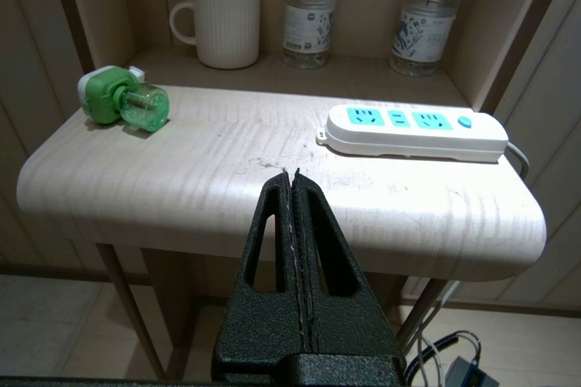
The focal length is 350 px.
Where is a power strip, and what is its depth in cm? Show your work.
Location: (367, 130)
Edges: (324, 127), (507, 137)
Size in pixels = √((507 - 324)² + (137 - 127)²) = 183 px
True size ≈ 17.0 cm
Depth = focal length · true size / size in pixels = 350 · 17.0 / 183 = 32.5 cm
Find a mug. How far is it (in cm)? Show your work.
Location: (224, 39)
Edges: (174, 34), (259, 34)
Size in pixels = 259 - 174 = 85 px
True size ≈ 12.4 cm
Depth = focal length · true size / size in pixels = 350 · 12.4 / 85 = 51.1 cm
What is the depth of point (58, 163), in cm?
33.2
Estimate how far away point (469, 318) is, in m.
1.09
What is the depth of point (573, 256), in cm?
88.4
